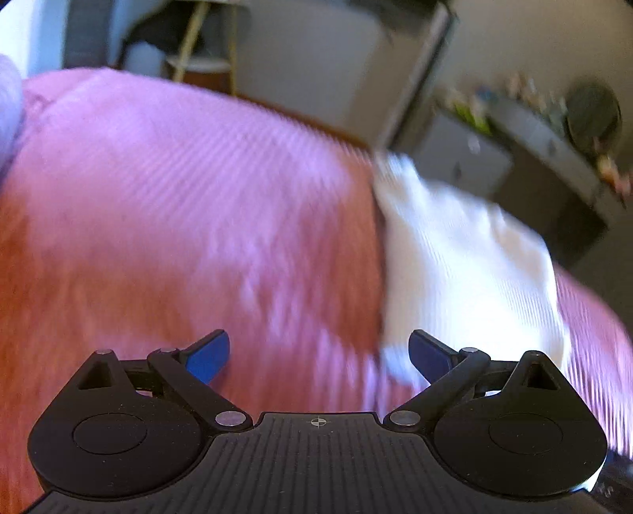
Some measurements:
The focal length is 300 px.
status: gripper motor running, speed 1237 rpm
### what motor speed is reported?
1237 rpm

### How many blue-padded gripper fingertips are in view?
There are two blue-padded fingertips.

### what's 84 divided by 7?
84 divided by 7 is 12.

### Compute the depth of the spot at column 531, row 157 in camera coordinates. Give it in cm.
130.6cm

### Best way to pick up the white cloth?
Pinch a fold and lift gently.

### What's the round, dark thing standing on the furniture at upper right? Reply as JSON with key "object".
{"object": "mirror"}

